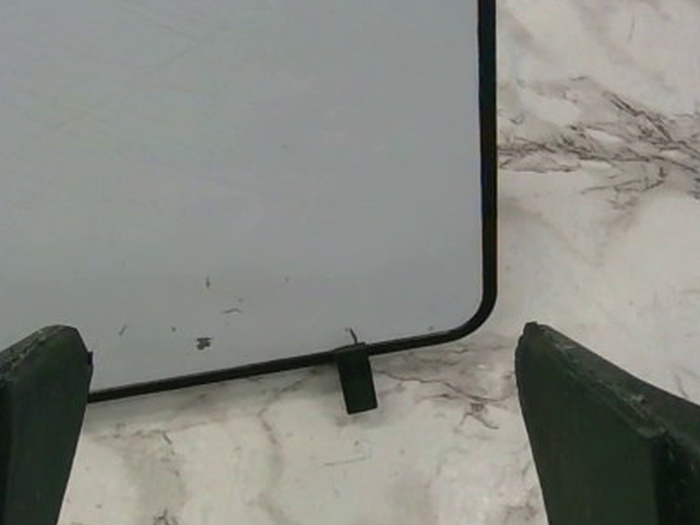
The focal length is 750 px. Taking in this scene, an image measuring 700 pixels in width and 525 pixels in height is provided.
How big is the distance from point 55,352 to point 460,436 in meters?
0.220

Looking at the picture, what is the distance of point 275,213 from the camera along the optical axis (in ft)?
0.869

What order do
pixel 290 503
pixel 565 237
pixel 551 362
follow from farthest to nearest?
pixel 565 237
pixel 290 503
pixel 551 362

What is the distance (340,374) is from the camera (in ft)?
0.986

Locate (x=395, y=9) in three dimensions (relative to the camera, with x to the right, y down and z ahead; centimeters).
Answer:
(1.4, -8.0, 23.4)

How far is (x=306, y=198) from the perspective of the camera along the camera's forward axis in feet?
0.866

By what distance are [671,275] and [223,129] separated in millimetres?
223

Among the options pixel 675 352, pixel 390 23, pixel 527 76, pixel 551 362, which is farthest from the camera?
pixel 527 76

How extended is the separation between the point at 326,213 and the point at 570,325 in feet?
0.445

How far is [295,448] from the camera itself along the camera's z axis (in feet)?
1.022

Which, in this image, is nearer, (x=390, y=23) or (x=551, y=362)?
(x=551, y=362)

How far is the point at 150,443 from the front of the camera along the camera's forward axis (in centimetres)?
31.1

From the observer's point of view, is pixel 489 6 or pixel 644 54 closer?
pixel 489 6

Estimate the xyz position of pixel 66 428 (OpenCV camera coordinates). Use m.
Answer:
(-0.050, 0.029, 0.131)

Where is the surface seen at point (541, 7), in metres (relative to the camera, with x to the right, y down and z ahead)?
(0.107, -0.143, 0.419)

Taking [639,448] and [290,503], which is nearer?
[639,448]

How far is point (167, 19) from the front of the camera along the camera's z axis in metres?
0.225

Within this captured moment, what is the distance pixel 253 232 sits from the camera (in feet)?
0.879

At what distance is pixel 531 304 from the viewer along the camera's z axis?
342mm

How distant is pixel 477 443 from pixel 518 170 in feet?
0.451

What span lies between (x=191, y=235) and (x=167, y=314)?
0.116 ft

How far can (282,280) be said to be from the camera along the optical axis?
0.919 ft

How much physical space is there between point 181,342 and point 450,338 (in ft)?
0.355
